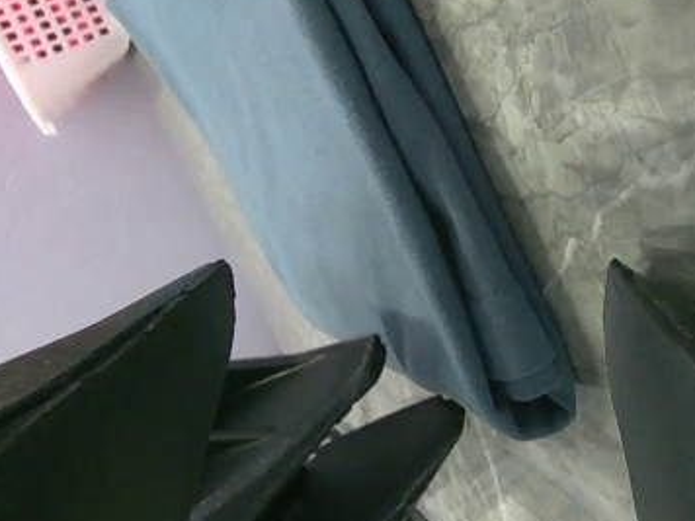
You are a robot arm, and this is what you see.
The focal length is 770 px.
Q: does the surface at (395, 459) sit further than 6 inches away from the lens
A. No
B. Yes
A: B
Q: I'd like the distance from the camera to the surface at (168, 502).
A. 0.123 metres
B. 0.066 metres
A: A
